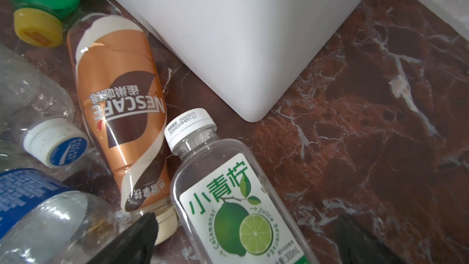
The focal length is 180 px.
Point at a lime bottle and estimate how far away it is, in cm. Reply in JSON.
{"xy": [247, 240], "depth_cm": 12.1}
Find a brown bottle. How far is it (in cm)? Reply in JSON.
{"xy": [116, 77], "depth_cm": 12.8}
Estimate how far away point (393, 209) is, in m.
0.16
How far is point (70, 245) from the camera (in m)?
0.11
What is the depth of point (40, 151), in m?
0.13
